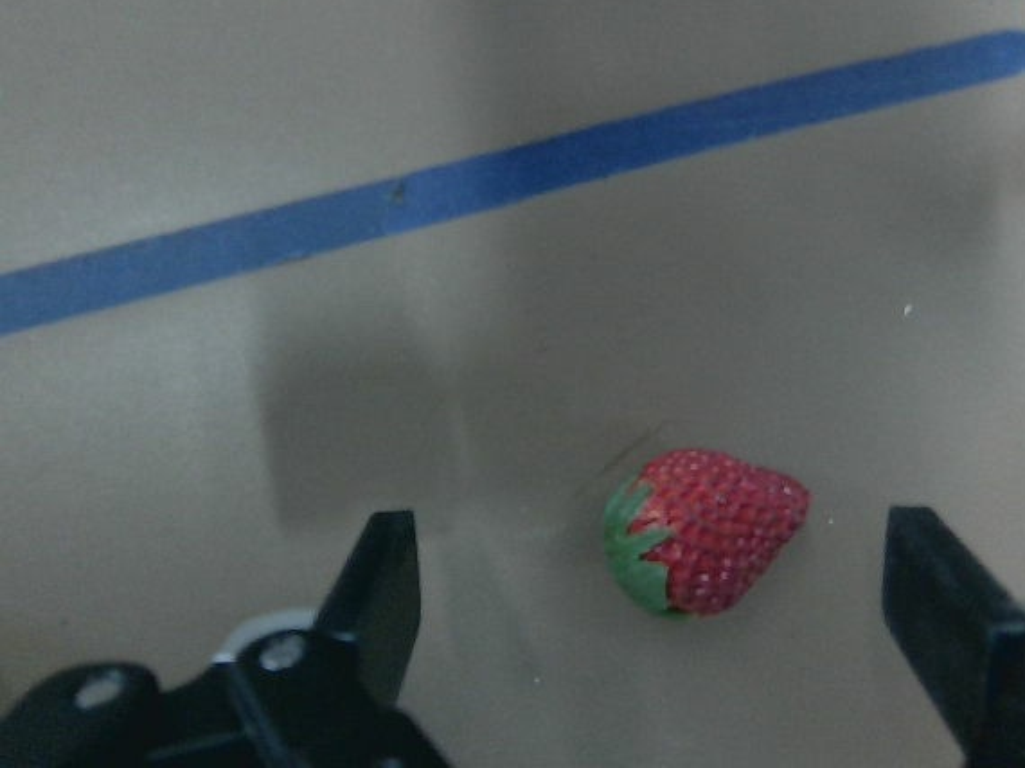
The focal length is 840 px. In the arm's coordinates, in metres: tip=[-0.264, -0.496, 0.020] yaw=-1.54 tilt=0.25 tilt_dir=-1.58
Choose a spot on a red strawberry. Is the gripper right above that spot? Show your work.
Red strawberry: at (693, 529)
Where the gripper would land: (650, 537)
Gap right in the picture: about 0.005 m
Gap up in the picture: about 0.005 m
Picture right, in the arm's axes = (cos(yaw), sin(yaw)) = (cos(-1.54), sin(-1.54)) = (0.031, -1.000)
Picture up, in the arm's axes = (-sin(yaw), cos(yaw)) = (1.000, 0.031)
Move = gap right * picture right + gap up * picture up = 0.005 * (0.031, -1.000) + 0.005 * (1.000, 0.031) = (0.005, -0.005) m
New position = tip + move = (-0.264, -0.496) + (0.005, -0.005) = (-0.259, -0.501) m
Distance to move = sqrt(0.005^2 + (-0.005)^2) = 0.007 m
Lined up (within 0.02 m)? 0.007 < 0.02, so yes
